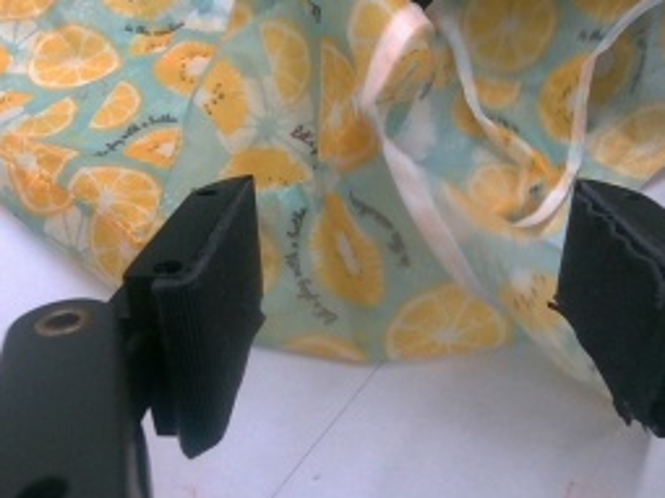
Operator: how far is the spot at pixel (113, 37) from the spot at pixel (243, 449) in real life
Measure in mm. No need to be exact.
Robot: 239
Operator: What's the as-the-crow-flies distance from the spot at pixel (361, 335) to the spot at pixel (653, 470)? Measure in mm. No need to be exact.
Robot: 126
Operator: Camera distance of the spot at pixel (243, 449)? Measure in mm. No need to be exact.
Robot: 214
Operator: distance from camera to the spot at pixel (113, 37)? Measure in mm. No need to be exact.
Robot: 326
Operator: Find the depth of the spot at pixel (653, 173). Measure in mm. No need to be exact.
Robot: 280
Operator: So how far is the spot at pixel (350, 361) from the spot at pixel (19, 280)? Measure in mm. No need to be exact.
Robot: 149
Operator: Report the depth value at the spot at pixel (653, 470). Measure in mm. No need to be exact.
Robot: 206
